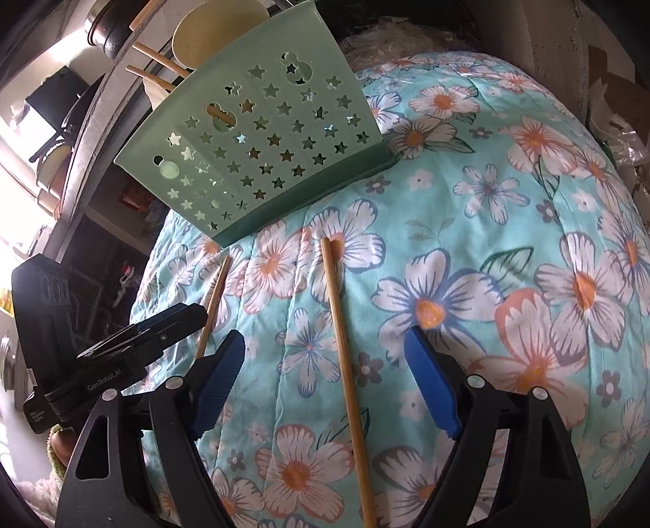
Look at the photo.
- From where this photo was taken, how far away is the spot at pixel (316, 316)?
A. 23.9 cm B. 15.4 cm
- B
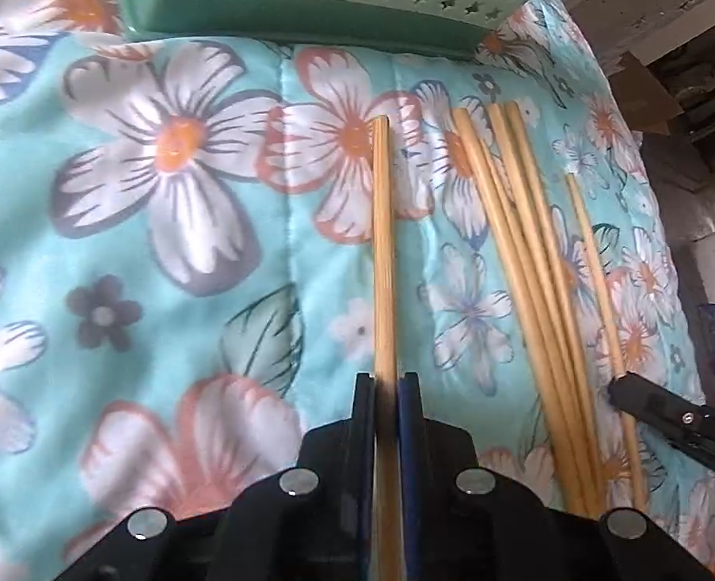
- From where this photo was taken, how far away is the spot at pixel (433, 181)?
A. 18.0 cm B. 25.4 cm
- A
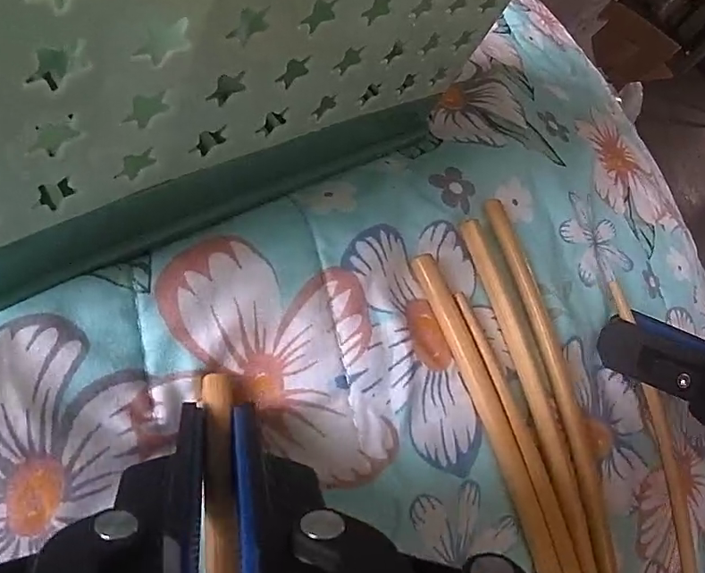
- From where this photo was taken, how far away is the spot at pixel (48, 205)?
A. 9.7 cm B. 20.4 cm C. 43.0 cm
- A
